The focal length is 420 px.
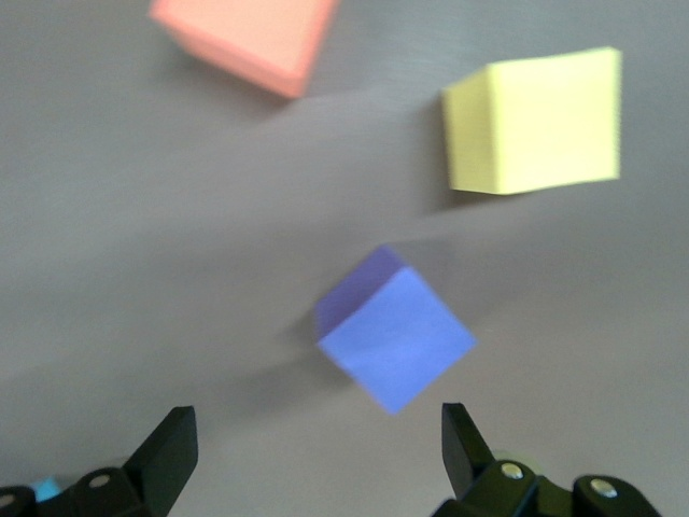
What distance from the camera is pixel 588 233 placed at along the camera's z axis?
276 millimetres

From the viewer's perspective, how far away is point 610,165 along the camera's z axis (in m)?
0.203

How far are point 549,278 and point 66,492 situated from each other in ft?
0.906

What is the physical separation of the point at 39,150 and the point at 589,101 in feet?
0.946

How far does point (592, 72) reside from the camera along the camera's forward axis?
19.3 cm

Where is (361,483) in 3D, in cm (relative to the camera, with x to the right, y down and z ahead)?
(1.0, 16.3, 30.3)

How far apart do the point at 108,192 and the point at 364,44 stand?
0.170 meters

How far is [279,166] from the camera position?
24.6 centimetres

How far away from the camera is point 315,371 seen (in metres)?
0.279

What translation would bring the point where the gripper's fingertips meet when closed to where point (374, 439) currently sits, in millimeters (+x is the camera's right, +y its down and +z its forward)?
(30, 68, 132)

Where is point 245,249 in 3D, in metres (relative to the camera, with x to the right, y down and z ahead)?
(-0.062, -0.007, 0.255)

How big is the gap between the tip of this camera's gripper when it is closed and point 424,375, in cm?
7.5

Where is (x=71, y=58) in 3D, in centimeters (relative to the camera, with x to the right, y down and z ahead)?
(-14.8, -10.8, 22.2)

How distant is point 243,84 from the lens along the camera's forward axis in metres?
0.233

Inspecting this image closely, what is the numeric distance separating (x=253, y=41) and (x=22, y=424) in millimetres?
275

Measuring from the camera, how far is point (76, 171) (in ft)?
0.768

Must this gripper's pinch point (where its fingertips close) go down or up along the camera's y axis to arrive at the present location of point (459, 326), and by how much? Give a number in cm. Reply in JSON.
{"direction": "up", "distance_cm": 2.5}

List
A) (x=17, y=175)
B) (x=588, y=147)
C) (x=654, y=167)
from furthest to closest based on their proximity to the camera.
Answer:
(x=654, y=167) > (x=17, y=175) > (x=588, y=147)

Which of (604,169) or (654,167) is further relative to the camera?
(654,167)

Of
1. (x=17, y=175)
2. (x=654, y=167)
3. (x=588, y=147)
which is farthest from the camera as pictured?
(x=654, y=167)

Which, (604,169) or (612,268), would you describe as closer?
(604,169)

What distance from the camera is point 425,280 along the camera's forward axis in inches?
10.69

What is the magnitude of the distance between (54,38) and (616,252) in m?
0.362

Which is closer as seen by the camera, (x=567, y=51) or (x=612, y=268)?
(x=567, y=51)

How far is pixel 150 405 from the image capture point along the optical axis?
271 millimetres

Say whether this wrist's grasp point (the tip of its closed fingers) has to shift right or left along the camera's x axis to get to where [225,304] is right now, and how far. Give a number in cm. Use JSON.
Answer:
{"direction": "left", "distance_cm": 6.5}

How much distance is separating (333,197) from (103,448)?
0.738ft
